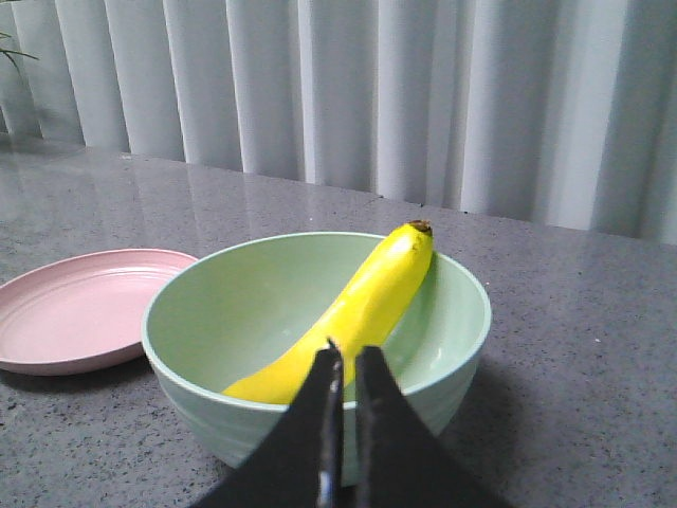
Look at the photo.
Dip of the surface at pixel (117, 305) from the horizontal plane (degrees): 2
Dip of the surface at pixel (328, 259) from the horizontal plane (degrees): 68
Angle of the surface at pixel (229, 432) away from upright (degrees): 10
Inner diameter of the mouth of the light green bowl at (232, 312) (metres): 0.18
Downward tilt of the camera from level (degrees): 24
